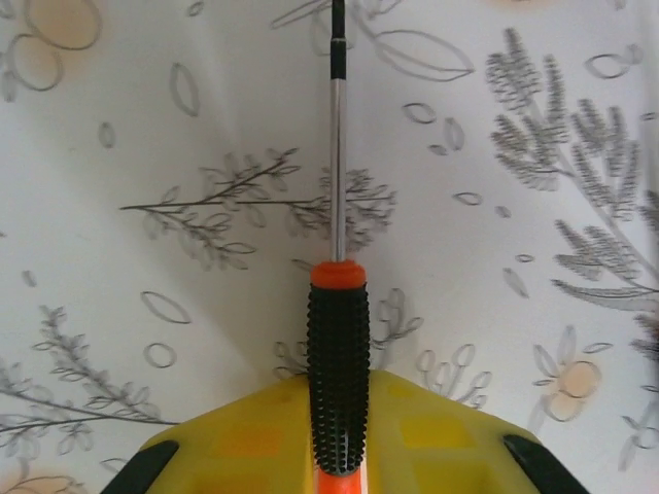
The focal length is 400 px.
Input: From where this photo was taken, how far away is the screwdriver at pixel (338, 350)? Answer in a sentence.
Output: In camera coordinates, the screwdriver at pixel (338, 350) has a depth of 8.2 cm.
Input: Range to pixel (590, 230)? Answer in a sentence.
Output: By my estimate, pixel (590, 230) is 9.3 cm from the camera.
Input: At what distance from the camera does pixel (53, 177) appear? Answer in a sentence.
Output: The range from the camera to pixel (53, 177) is 7.9 cm.
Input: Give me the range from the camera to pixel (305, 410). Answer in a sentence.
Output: The camera sees pixel (305, 410) at a depth of 7.4 cm.
